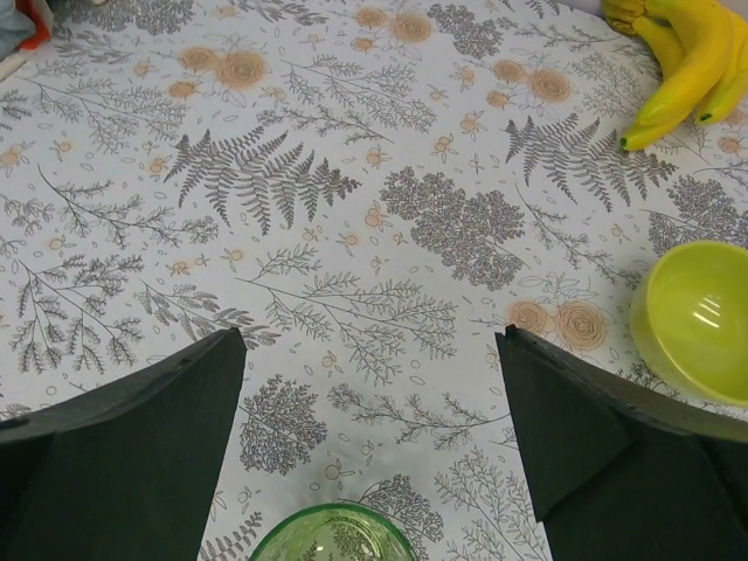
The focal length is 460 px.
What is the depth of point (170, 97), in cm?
39.4
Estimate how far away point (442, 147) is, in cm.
39.3
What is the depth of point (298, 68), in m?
0.42
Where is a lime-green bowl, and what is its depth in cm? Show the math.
Location: (690, 310)
Edge pixels: (689, 242), (689, 393)
Span in the image = 393 - 242 = 151 px
Actual span: about 10.0 cm
Depth = focal length * actual span / span in the image = 460 * 10.0 / 151 = 30.5 cm
